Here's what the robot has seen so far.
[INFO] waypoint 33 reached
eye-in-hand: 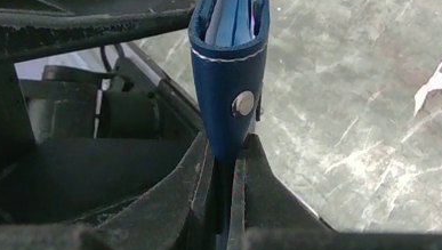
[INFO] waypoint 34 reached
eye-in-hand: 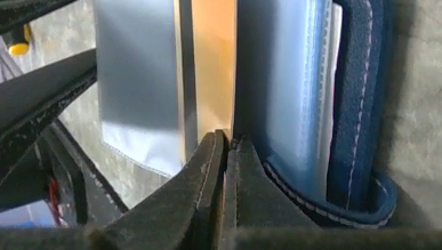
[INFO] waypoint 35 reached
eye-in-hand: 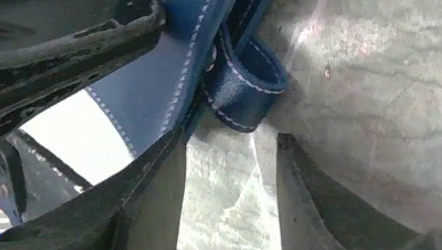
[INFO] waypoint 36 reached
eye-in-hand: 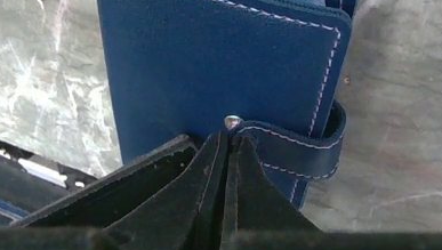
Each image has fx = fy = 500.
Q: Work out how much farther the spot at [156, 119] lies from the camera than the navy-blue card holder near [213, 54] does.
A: Approximately 1.1 inches.
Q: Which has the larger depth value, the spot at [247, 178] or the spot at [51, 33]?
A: The spot at [51, 33].
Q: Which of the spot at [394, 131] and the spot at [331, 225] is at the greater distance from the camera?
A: The spot at [331, 225].
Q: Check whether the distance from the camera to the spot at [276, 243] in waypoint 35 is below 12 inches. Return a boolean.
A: True
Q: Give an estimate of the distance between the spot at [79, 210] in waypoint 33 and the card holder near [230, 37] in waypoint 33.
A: Approximately 3.4 inches.
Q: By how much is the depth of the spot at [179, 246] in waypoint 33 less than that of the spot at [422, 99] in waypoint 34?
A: 1.1 inches.
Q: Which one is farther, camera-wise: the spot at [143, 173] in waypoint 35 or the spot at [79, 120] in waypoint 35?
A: The spot at [79, 120] in waypoint 35.
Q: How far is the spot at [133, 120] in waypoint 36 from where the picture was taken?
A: Approximately 6.4 inches.
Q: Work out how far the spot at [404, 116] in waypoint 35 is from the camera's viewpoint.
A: Approximately 4.7 inches.
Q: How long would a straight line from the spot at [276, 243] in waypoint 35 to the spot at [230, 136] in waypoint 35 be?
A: Approximately 1.6 inches.
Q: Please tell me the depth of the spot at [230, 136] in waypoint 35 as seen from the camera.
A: Approximately 6.8 inches.
